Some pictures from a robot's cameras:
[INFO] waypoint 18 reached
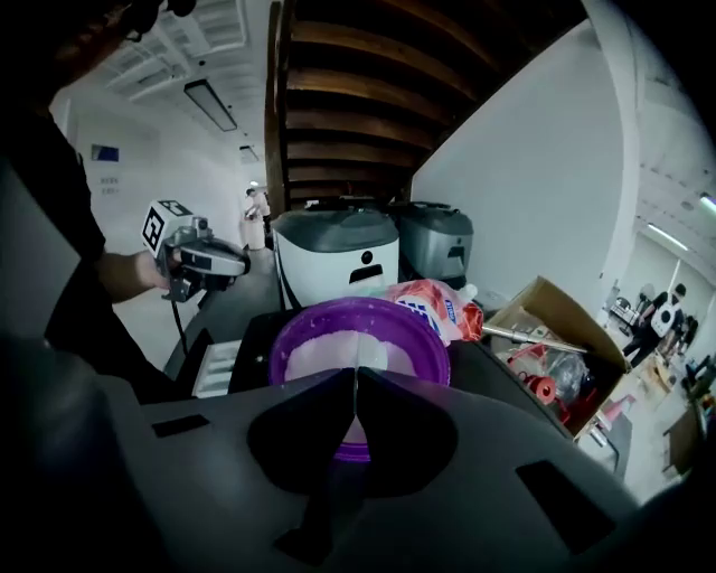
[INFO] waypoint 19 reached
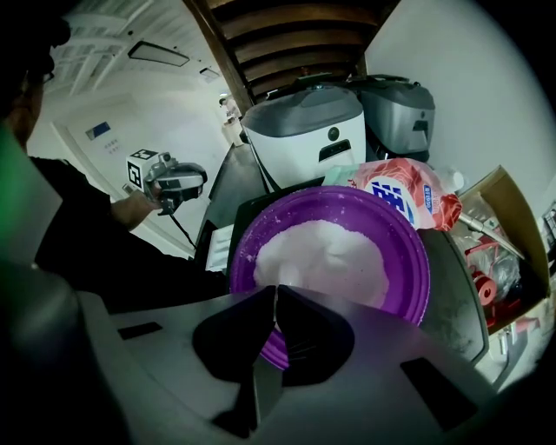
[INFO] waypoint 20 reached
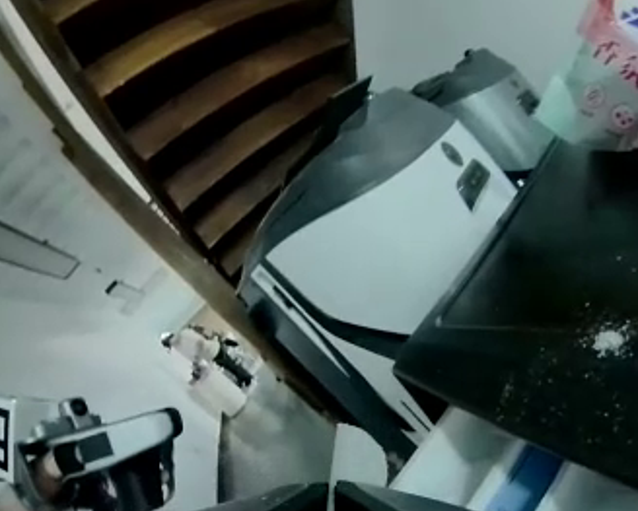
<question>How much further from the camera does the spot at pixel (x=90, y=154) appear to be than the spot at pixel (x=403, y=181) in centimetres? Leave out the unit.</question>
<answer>86.3</answer>
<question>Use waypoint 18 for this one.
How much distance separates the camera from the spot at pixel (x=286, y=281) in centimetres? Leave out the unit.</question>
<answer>71.4</answer>
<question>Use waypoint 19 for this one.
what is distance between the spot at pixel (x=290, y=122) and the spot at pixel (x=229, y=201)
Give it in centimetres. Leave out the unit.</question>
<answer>195.7</answer>
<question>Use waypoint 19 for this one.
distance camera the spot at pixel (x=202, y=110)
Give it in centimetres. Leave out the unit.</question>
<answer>247.8</answer>
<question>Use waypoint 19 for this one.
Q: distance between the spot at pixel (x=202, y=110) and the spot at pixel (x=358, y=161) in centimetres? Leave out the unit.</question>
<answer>393.0</answer>
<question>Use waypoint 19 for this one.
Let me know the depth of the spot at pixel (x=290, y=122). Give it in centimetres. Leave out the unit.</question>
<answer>37.7</answer>
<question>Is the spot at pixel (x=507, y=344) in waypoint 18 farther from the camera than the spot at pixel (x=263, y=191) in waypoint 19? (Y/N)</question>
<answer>N</answer>
